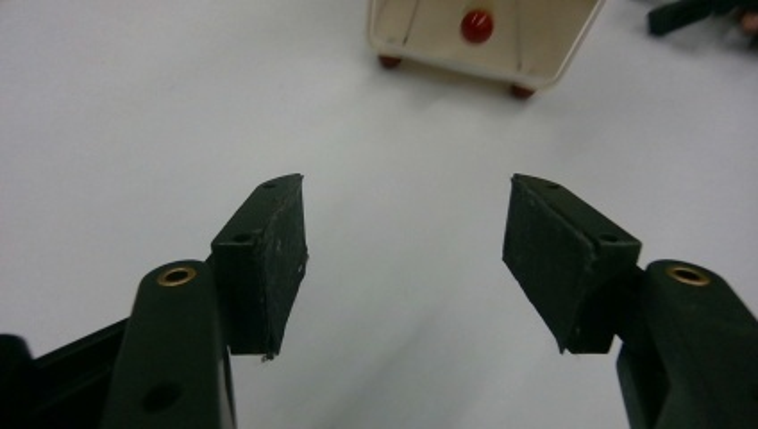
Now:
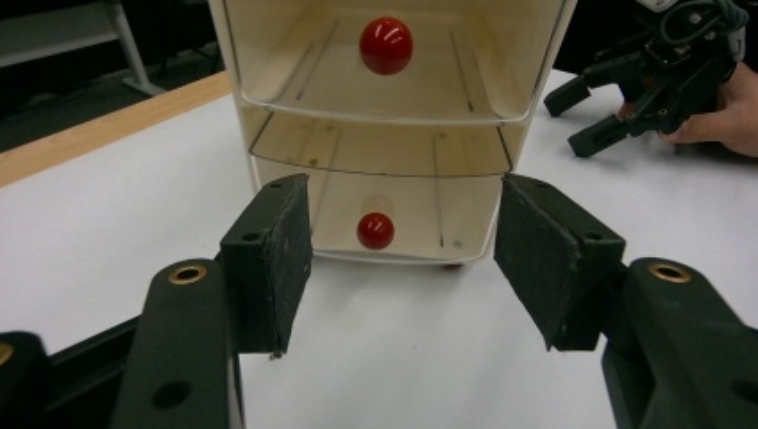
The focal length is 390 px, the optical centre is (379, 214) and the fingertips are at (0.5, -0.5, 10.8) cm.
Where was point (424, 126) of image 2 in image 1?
out of view
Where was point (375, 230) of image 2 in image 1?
[478, 25]
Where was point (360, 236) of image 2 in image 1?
[463, 31]
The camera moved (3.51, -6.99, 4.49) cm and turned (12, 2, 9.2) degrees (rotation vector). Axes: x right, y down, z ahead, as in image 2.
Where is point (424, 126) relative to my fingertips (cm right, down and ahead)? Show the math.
In image 1: out of view, so can't triangulate
Estimated depth: about 16.4 cm
Right of the camera = (x - centre x) * depth / focal length = (424 - 379) * 16.4 / 390 = 1.9 cm
Down from the camera = (y - centre y) * depth / focal length = (126 - 214) * 16.4 / 390 = -3.7 cm
Offset = (right, down, depth) - fingertips = (1.9, -3.7, 16.4) - (0.5, -0.5, 10.8) = (1.4, -3.2, 5.6) cm
Between the fingers? no
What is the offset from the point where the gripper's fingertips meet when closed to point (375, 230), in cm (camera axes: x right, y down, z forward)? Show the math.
In image 1: (478, 25)
Lens distortion: small
Without the rotation = (478, 25) rotated by (-12, -2, -9.2) degrees = (434, 108)
Parallax in y = 108 - 230 = -122 px
Pixels from centre = 108 - 214 = -106 px
Depth = (focal length * move down - pixels from centre * move ahead) / parallax = (390 * (-6.99) - (-106) * 4.49) / (-122) = (-2726.1 - (-475.94)) / (-122) = -2250.16 / (-122) = 18.4 cm
Right of the camera = (x - centre x) * depth / focal length = (375 - 379) * 18.4 / 390 = -0.2 cm
Down from the camera = (y - centre y) * depth / focal length = (230 - 214) * 18.4 / 390 = 0.8 cm
Offset = (right, down, depth) - fingertips = (-0.2, 0.8, 18.4) - (0.5, -0.5, 10.8) = (-0.7, 1.3, 7.6) cm
Between the fingers? no
